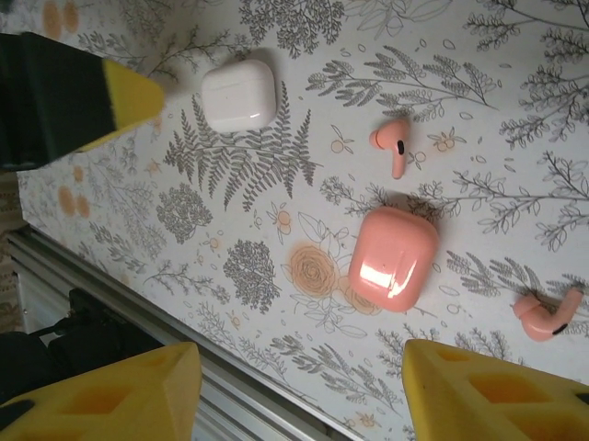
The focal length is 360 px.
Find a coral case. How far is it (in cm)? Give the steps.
Position in the image: (393, 256)
Edges: (376, 304), (408, 212)
Size in pixels = sqrt((408 - 376)^2 + (304 - 212)^2) = 97 px
Physical size ≈ 5.8 cm
Depth = focal length * physical size / size in pixels = 360 * 5.8 / 97 = 21.5 cm
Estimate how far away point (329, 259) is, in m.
0.248
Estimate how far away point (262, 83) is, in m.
0.230
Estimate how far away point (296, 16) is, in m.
0.223
